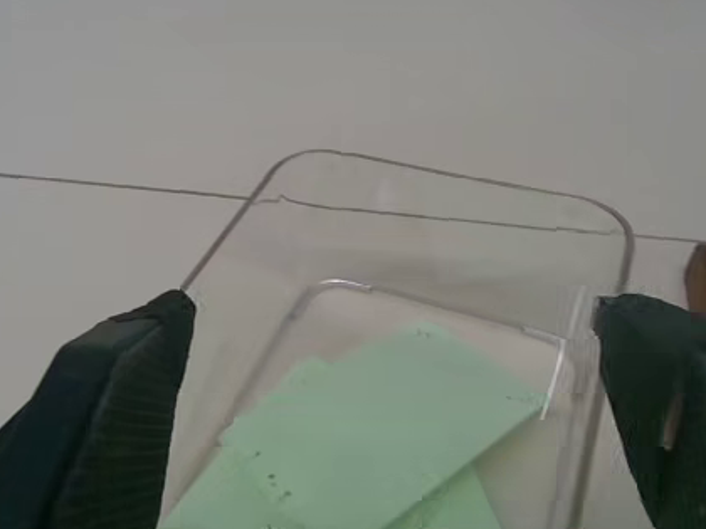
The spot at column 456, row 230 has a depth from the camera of 25.4 cm.
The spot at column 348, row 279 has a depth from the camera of 24.0 cm.
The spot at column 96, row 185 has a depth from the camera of 29.1 cm.
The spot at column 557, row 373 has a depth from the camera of 20.4 cm.
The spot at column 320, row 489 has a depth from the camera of 17.8 cm.
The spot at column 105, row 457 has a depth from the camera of 6.6 cm.
